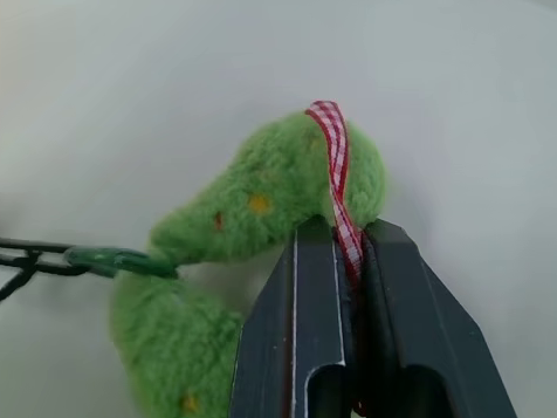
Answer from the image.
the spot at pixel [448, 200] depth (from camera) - 0.121m
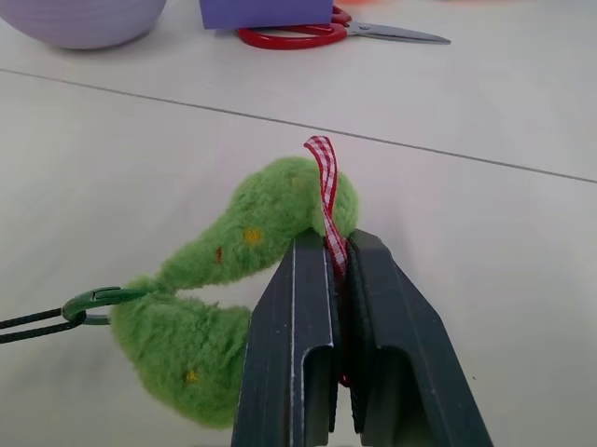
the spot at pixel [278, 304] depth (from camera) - 0.069m
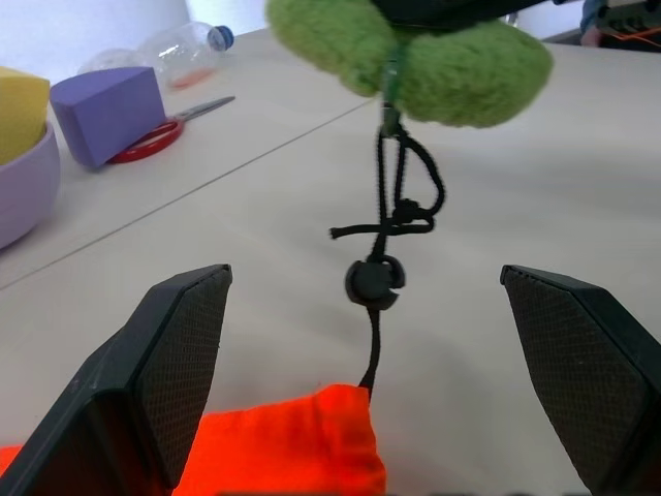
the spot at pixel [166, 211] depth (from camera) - 0.274m
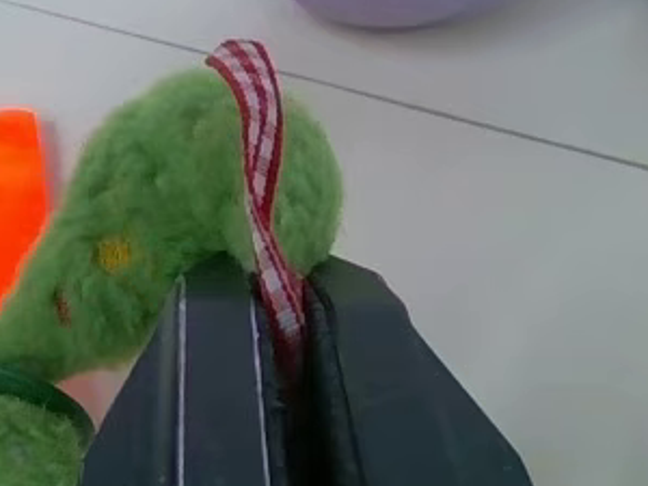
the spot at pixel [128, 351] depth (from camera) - 0.103m
